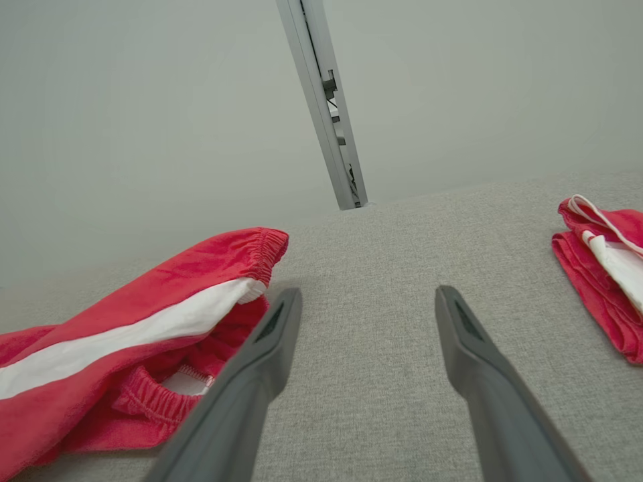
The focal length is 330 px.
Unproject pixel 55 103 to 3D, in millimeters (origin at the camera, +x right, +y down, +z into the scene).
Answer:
(-473, -246, 627)

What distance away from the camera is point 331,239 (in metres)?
0.349

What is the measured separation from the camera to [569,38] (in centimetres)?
46.0

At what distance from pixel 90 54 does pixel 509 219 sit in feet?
2.243

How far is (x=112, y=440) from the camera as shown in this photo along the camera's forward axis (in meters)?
0.192

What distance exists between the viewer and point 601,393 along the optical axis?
14.5 centimetres

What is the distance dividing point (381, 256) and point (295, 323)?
8.12 inches

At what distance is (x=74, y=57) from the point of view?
0.575 m

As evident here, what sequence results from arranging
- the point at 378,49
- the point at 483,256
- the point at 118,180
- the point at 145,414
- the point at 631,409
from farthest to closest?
the point at 118,180 → the point at 378,49 → the point at 483,256 → the point at 145,414 → the point at 631,409

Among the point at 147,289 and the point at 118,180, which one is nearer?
the point at 147,289

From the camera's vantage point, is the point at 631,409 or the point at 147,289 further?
the point at 147,289

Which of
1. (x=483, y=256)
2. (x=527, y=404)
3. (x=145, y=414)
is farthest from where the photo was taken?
(x=483, y=256)

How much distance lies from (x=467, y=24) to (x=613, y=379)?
529 mm

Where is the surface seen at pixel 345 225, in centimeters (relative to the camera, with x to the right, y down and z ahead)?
(2.8, -1.8, 37.2)

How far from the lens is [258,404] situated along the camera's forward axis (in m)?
0.075

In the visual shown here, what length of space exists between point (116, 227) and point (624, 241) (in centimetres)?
86.9

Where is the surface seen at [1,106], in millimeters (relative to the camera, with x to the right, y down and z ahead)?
(-580, -244, 639)

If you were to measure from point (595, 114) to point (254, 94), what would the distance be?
596 mm

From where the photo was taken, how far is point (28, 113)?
0.642 meters

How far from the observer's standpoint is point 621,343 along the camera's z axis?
0.154 meters

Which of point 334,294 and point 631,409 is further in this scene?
point 334,294

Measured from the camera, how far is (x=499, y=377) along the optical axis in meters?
0.068

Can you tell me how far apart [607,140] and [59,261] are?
1211 millimetres
